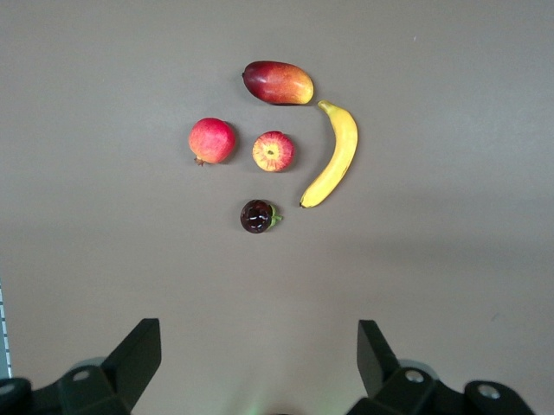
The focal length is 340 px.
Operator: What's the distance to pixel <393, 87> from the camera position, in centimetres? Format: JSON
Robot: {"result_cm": 58.1}
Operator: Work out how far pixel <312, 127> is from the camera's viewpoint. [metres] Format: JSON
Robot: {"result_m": 0.610}
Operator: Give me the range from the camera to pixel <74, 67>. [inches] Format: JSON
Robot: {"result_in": 25.2}
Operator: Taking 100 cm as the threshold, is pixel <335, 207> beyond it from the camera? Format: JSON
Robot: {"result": false}
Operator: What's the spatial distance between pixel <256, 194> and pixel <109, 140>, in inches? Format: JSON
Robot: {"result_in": 12.3}
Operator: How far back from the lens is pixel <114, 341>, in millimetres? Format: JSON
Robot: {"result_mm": 739}
